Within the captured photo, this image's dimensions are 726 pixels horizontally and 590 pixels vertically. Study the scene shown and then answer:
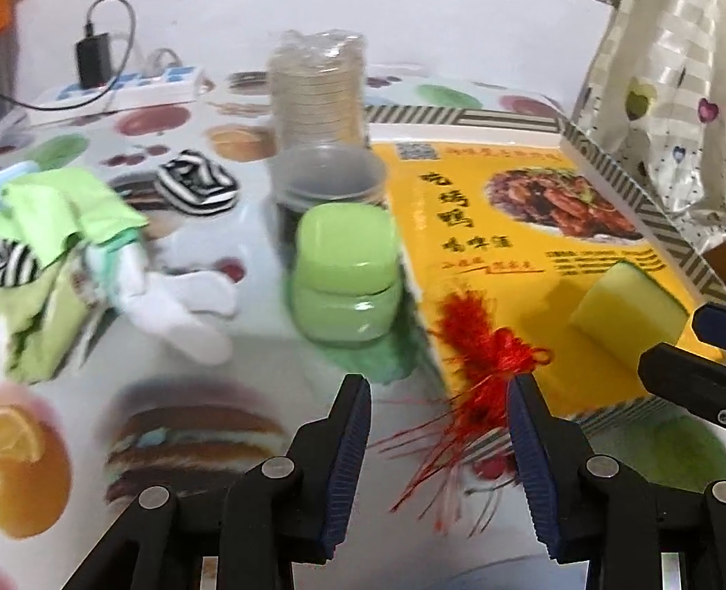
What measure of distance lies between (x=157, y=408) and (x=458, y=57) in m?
0.63

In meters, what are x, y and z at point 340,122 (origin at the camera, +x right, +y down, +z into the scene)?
(-0.017, -0.110, 0.261)

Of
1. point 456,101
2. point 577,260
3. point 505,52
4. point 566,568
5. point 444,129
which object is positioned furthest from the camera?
point 505,52

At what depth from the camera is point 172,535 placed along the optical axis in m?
0.07

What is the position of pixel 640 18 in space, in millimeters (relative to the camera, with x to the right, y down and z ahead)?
(440, -465, 485)

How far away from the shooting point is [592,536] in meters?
0.06

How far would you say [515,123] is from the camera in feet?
1.31

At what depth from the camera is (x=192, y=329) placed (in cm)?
20.1

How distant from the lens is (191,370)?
0.21 m

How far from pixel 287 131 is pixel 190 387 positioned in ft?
0.56

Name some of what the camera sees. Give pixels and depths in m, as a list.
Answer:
- power strip (119, 89): 0.423 m
- sponge (628, 307): 0.193 m
- green lidded jar (348, 276): 0.186 m

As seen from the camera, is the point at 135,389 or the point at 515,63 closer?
the point at 135,389

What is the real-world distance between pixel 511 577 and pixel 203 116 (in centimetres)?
47.9

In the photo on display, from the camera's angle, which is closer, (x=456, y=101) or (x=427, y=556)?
(x=427, y=556)

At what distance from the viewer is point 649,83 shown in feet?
1.69

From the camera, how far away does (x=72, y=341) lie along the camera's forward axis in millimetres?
184

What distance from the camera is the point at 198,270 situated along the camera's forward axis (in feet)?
0.84

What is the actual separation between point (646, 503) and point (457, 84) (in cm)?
60.8
